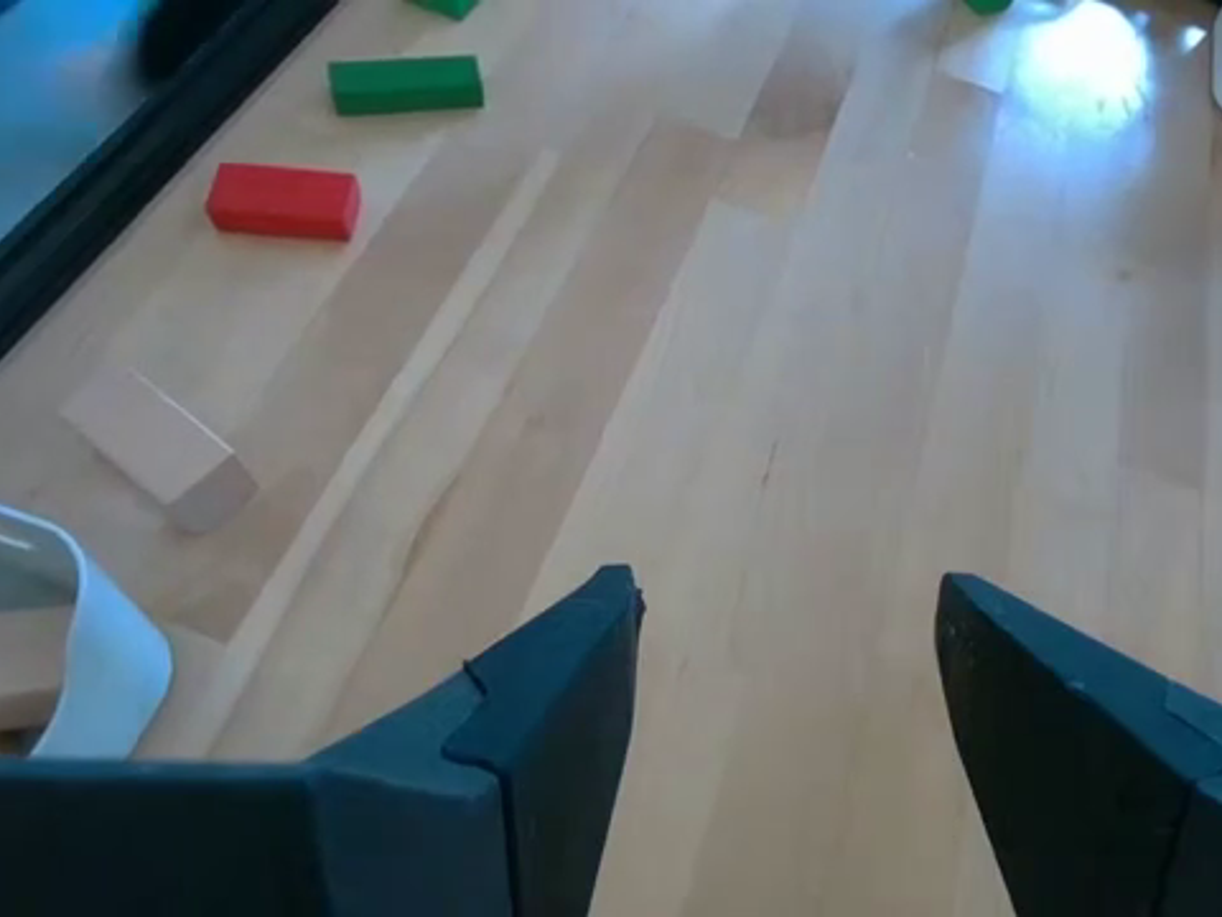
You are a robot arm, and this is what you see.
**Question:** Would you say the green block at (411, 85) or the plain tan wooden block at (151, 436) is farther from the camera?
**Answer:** the green block

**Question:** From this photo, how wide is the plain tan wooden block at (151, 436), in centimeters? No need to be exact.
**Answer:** around 3 cm

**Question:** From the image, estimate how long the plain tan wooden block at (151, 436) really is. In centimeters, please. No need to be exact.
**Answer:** around 7 cm

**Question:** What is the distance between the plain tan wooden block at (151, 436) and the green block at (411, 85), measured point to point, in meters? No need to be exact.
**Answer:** around 0.23 m

